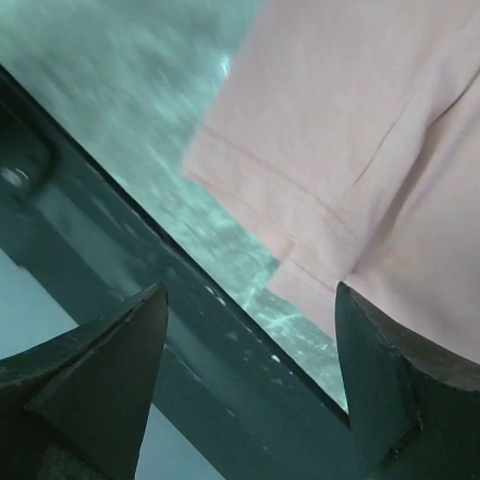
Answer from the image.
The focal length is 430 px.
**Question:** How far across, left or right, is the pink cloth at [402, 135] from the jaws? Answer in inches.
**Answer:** right by 3

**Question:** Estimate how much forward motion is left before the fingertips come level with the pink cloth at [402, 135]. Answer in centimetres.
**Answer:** 10

